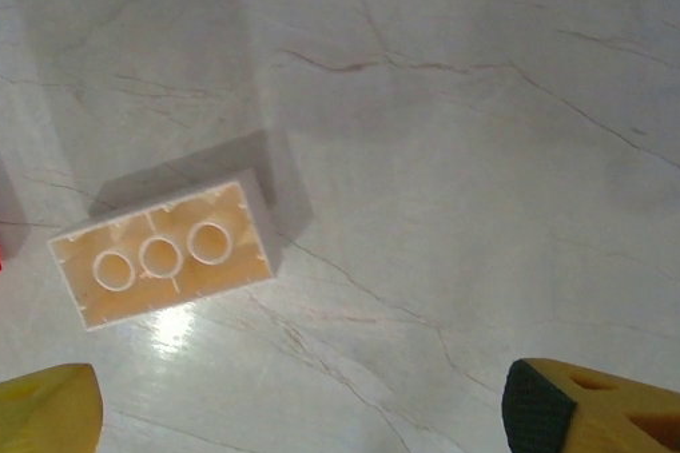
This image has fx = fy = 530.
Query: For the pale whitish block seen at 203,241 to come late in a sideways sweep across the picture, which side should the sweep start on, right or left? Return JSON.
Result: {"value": "right"}
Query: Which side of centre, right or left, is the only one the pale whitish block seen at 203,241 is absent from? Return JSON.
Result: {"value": "right"}
